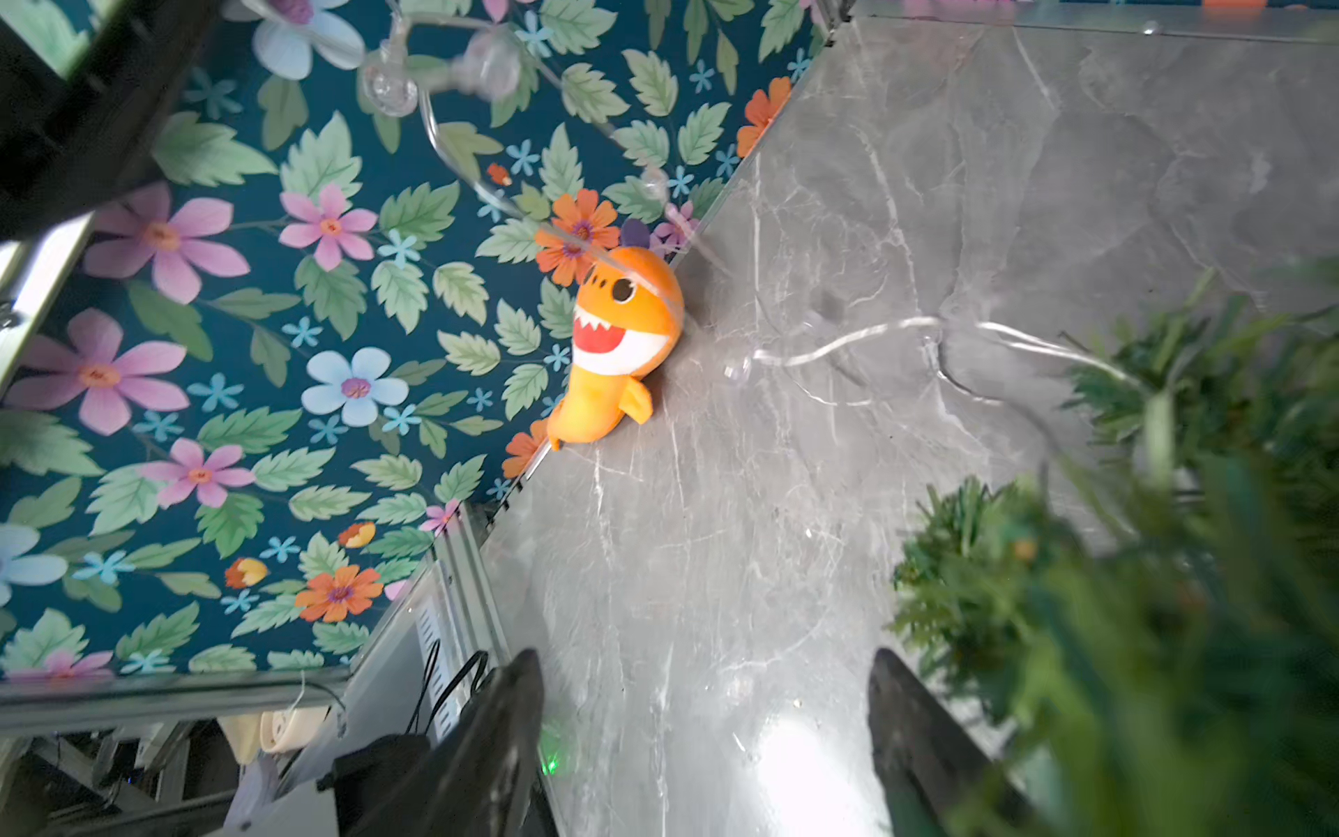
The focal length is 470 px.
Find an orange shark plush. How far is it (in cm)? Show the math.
Location: (630, 309)
Edge pixels: (600, 437), (644, 248)
Size in the image = sqrt((644 - 600)^2 + (437 - 248)^2) = 194 px
Physical size ≈ 17.7 cm
Depth = focal length * physical size / size in the image = 470 * 17.7 / 194 = 42.9 cm
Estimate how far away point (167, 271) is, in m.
0.366
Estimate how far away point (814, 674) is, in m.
0.315
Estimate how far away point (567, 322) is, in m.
0.578
